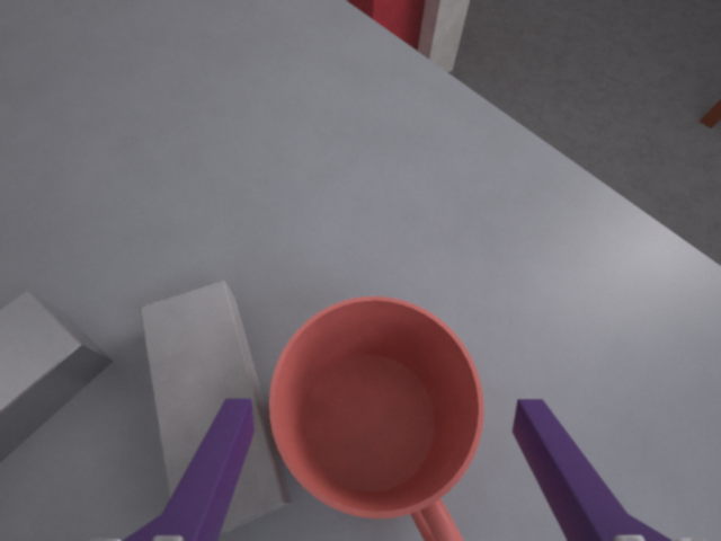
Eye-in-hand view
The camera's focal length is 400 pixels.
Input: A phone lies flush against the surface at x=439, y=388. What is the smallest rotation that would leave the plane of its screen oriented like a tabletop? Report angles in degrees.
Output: about 82 deg
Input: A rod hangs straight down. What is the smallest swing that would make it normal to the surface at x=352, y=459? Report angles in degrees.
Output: about 0 deg
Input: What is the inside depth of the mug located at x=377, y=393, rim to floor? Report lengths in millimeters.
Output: about 67 millimeters
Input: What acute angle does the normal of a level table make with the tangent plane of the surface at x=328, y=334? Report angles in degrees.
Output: about 3 deg
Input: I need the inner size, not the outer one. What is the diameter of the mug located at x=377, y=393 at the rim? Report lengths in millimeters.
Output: about 86 millimeters
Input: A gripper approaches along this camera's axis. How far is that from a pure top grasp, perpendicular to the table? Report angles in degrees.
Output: about 29 deg
